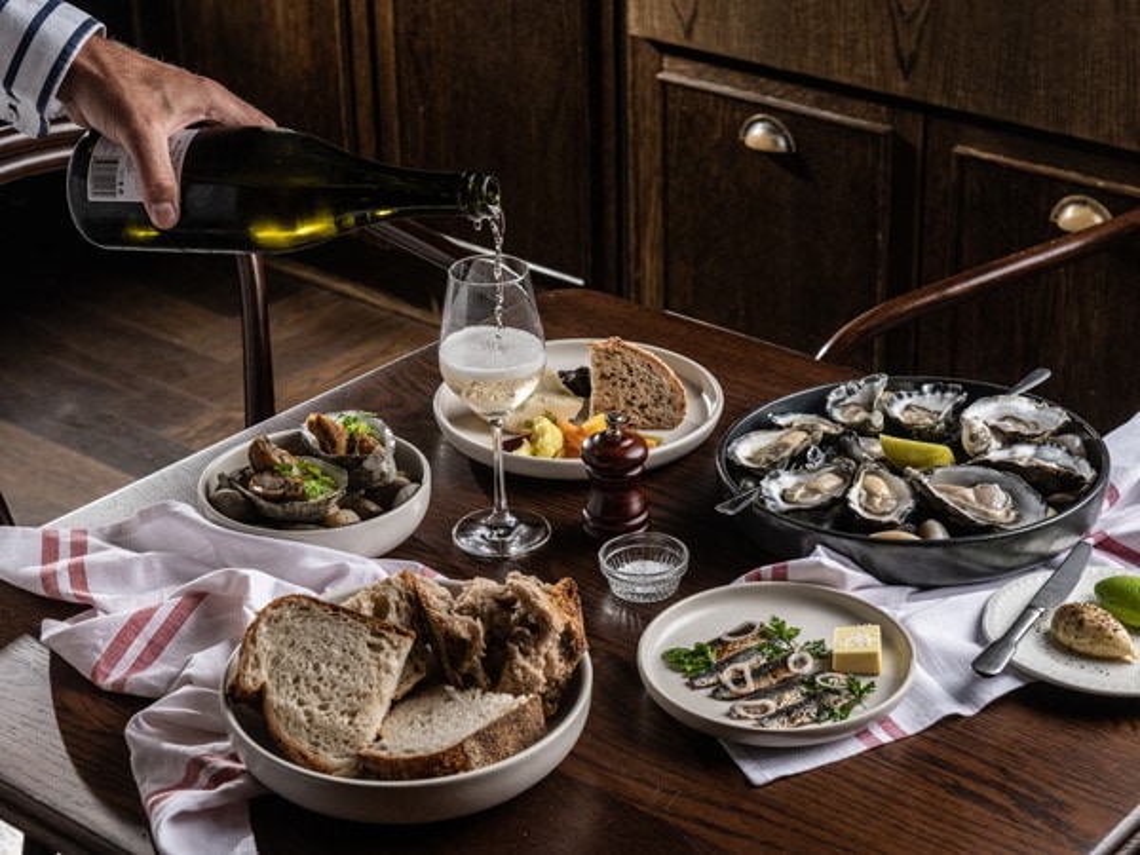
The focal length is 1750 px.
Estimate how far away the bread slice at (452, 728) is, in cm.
119.8
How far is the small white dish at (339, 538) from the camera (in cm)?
152.1
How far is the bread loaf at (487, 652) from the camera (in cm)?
127.9
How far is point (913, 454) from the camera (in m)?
1.594
